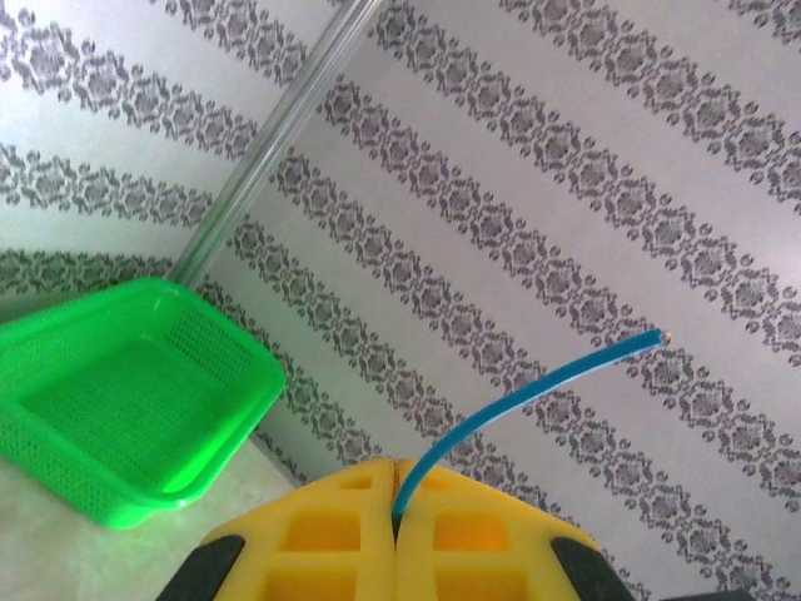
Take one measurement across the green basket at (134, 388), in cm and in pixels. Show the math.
Real size ≈ 26.5 cm
Edge pixels: (23, 318), (222, 467)
Size in pixels = √((222 - 23)² + (467 - 318)²) = 249 px
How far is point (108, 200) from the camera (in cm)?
64.3
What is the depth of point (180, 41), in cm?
56.6
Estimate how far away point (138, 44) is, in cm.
52.9
